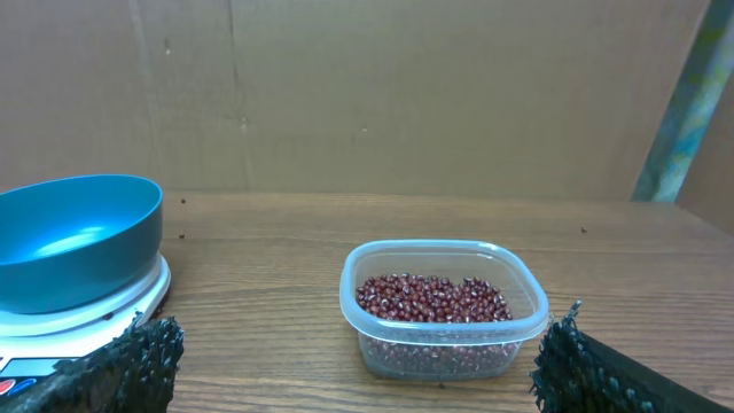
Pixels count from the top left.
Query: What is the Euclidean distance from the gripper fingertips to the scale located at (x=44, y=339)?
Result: 33.4 cm
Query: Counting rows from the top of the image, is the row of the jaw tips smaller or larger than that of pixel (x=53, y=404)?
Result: smaller
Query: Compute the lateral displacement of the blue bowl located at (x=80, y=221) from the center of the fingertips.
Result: 30.5 cm left
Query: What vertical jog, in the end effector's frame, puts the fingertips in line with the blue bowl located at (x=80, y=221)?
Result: 11.0 cm down
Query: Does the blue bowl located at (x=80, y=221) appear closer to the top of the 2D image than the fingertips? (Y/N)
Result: Y
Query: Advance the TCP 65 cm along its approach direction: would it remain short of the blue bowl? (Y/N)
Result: N
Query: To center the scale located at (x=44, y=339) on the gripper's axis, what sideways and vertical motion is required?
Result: 25.7 cm left, 15.0 cm down
